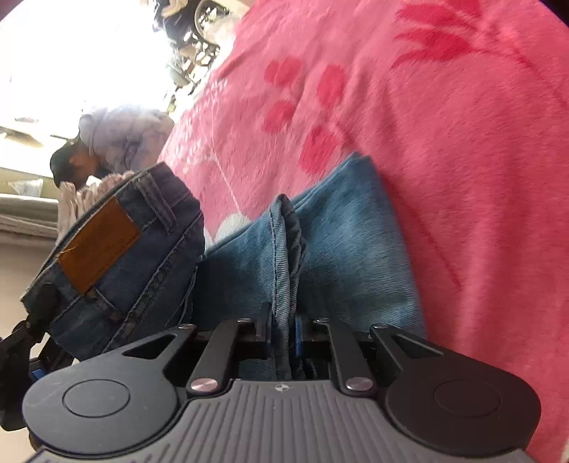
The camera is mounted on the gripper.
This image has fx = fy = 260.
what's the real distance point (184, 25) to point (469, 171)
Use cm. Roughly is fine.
about 193 centimetres
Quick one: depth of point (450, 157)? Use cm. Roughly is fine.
about 13 centimetres
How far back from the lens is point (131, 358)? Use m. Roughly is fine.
about 0.06 metres
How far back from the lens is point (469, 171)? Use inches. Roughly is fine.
about 5 inches
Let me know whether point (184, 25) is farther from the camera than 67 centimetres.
yes
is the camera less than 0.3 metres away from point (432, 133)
yes
